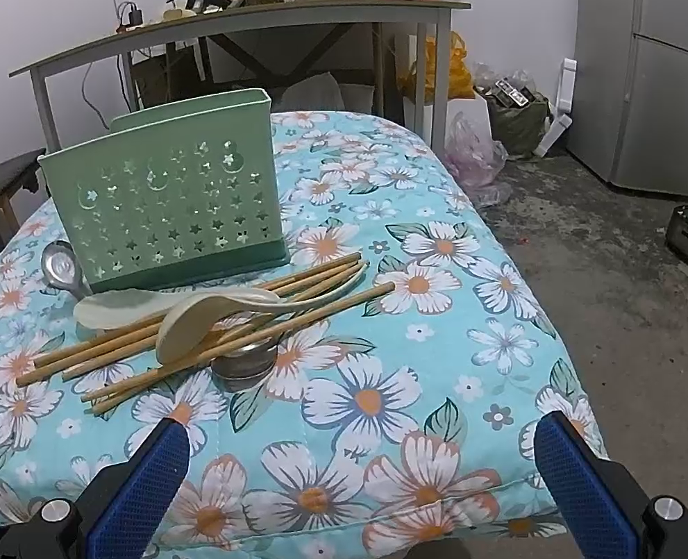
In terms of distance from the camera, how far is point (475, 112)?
1.673 m

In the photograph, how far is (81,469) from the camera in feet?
0.650

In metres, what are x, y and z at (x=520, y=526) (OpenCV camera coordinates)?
(0.105, 0.147, 0.209)

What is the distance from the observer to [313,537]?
0.199 meters

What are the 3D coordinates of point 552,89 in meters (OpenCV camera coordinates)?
(1.143, -1.076, 2.008)

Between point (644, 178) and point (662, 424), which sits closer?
point (662, 424)

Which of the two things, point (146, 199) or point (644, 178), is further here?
point (644, 178)

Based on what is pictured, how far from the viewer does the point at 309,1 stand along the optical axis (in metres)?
0.772

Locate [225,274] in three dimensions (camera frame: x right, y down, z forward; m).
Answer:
(-0.101, -0.005, 0.353)

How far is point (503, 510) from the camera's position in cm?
20.5

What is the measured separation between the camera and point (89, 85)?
5.690 feet

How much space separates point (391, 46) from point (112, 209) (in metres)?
1.862

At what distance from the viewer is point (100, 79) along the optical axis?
1712 millimetres

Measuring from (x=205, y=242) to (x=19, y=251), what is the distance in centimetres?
28.4

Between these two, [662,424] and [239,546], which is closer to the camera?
[239,546]

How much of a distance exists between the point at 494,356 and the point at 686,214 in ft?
4.955

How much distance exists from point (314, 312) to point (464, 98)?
1.719 m

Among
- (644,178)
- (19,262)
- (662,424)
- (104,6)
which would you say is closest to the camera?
(19,262)

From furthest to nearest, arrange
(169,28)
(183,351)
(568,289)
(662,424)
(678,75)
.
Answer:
(678,75), (568,289), (169,28), (662,424), (183,351)

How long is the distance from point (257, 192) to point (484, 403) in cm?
22.7

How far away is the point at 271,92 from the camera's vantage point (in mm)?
1481

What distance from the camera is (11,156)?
1.317 meters

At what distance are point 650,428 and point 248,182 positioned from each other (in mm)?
929
